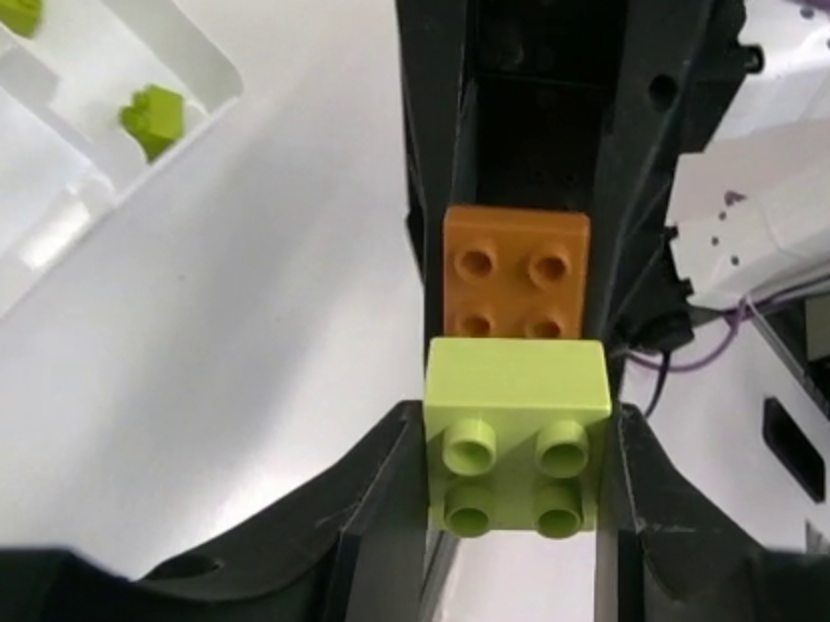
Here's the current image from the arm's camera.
Q: What's the distance to the light green lego @ column 155, row 111 from the camera position (centimeters)? Just the number.
A: 42
Q: What's the distance to the orange lego @ column 515, row 261 from the camera position (centimeters)? Just the number.
A: 18
Q: the light green lego @ column 155, row 111, width
In centimeters, please. Just the number.
A: 4
Q: Please determine how far apart the orange lego @ column 515, row 261 and the light green lego @ column 155, row 111 are. In centimeters, please. Just the number.
A: 33
